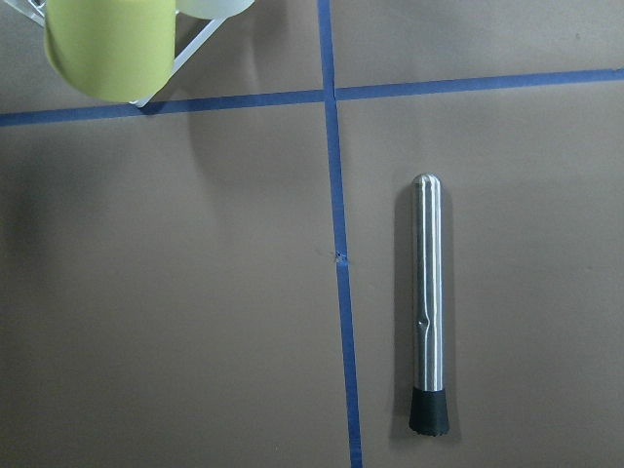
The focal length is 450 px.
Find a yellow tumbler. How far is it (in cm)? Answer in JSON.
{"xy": [111, 48], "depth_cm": 24.2}
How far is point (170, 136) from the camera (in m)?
0.368
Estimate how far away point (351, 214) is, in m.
0.374
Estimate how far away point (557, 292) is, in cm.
38.1
